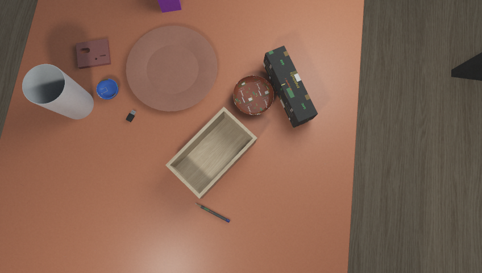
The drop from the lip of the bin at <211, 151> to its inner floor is 7.5 centimetres.
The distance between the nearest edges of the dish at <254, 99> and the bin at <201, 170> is 3.6 centimetres.
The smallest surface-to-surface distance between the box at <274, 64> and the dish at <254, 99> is 1.1 centimetres.
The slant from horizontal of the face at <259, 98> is 0°.
